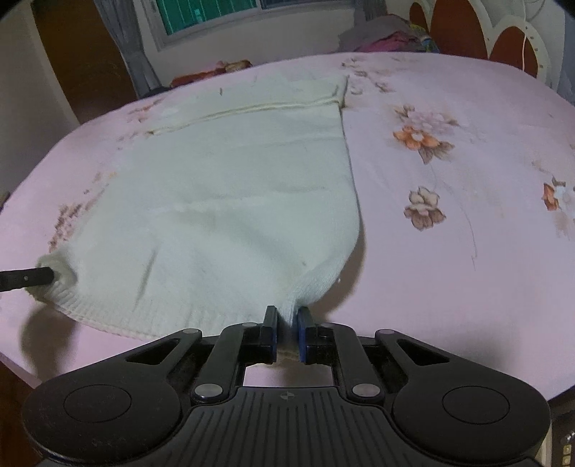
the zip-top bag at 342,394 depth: no zip-top bag visible
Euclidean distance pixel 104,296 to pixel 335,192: 250 mm
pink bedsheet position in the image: 449,251
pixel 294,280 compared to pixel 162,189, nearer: pixel 294,280
